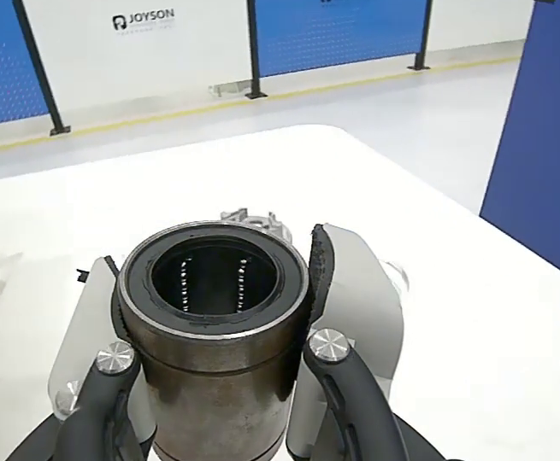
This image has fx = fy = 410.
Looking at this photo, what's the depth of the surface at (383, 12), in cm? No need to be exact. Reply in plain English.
The surface at (383, 12) appears at a camera distance of 321 cm.
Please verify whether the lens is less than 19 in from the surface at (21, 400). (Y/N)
Y.
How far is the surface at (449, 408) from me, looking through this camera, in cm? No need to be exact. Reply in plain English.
Measured from the camera, the surface at (449, 408) is 21 cm away.
